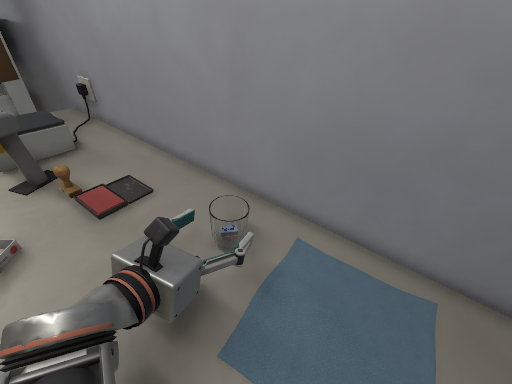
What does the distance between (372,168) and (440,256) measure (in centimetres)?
21.2

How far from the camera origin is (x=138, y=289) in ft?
0.843

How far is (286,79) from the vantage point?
1.538ft

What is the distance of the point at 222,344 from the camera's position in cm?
35.9

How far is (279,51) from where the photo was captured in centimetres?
45.2

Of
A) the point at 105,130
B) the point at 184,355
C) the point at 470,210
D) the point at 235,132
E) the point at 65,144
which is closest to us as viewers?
the point at 184,355

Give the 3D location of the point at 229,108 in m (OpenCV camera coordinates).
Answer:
(-0.064, -0.203, 0.582)

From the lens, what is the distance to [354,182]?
48.5cm

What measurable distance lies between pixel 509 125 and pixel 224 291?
0.491 m

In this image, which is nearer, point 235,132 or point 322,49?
point 322,49

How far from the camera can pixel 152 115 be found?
0.774 m

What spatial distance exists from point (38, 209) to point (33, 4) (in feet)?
2.823

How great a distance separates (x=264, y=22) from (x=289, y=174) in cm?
30.7

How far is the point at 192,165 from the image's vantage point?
2.508ft

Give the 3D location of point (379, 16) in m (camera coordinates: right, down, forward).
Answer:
(0.179, -0.255, 0.348)

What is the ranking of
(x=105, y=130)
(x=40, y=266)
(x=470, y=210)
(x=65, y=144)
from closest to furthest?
1. (x=470, y=210)
2. (x=40, y=266)
3. (x=65, y=144)
4. (x=105, y=130)

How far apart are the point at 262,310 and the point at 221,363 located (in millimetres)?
98

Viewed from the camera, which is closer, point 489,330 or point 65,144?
point 489,330

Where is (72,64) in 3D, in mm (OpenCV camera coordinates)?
(-704, -489, 918)

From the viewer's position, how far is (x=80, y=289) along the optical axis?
0.409m

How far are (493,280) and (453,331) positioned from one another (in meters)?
0.118

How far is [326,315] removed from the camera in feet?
1.331
